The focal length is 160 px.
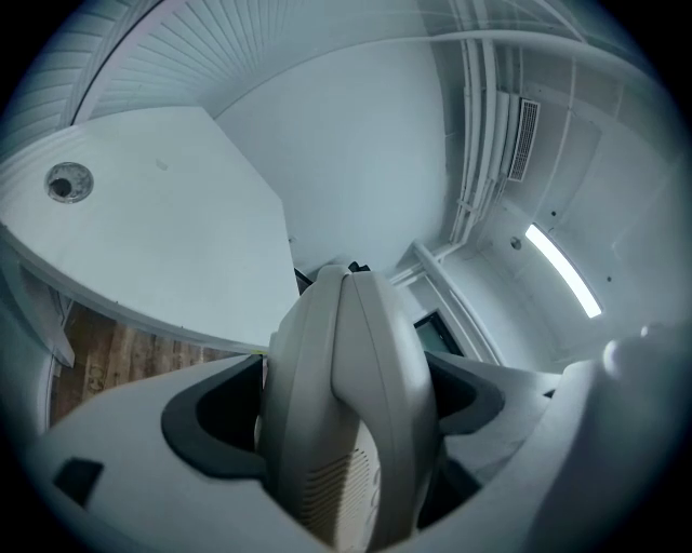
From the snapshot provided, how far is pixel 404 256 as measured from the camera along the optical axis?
2953 millimetres

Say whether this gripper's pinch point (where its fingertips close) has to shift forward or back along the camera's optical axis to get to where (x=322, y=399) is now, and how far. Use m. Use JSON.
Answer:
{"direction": "back", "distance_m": 0.050}

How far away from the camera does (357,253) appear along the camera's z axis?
2.460 metres

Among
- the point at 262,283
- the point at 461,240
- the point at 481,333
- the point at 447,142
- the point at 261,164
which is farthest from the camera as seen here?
the point at 461,240

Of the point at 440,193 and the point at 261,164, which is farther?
the point at 440,193

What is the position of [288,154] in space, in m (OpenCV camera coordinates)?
(-0.470, -0.979, 1.104)

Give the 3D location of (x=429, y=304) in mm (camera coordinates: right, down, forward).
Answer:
(1467, 502, 2670)

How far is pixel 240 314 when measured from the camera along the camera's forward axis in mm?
243

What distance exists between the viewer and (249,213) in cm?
44.7

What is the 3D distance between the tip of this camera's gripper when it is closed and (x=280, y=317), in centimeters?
28.5

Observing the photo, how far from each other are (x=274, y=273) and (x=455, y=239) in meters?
3.012

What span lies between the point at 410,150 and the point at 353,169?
671 mm

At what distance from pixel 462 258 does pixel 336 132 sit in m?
2.709

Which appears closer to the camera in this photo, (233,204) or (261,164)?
(233,204)

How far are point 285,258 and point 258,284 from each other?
0.215 metres

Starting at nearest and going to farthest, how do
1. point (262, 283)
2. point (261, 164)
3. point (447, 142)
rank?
1. point (262, 283)
2. point (261, 164)
3. point (447, 142)

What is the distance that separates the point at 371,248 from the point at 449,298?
1.510m

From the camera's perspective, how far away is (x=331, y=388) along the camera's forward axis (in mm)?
63

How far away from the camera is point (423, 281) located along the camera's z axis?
2.841 meters

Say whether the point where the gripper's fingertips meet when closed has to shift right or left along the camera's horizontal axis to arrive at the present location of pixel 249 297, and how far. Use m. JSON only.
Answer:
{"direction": "left", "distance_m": 0.194}

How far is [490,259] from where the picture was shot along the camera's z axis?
7.624 ft

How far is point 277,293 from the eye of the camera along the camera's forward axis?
0.386 m

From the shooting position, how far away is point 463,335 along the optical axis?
2.270 m

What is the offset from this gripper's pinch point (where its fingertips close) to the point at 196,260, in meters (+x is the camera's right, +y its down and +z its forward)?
(-0.244, -0.077, 0.094)

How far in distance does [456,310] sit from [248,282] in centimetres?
289.8

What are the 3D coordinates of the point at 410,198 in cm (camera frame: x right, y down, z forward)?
(83.2, -101.1, 193.1)

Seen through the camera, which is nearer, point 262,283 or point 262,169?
point 262,283
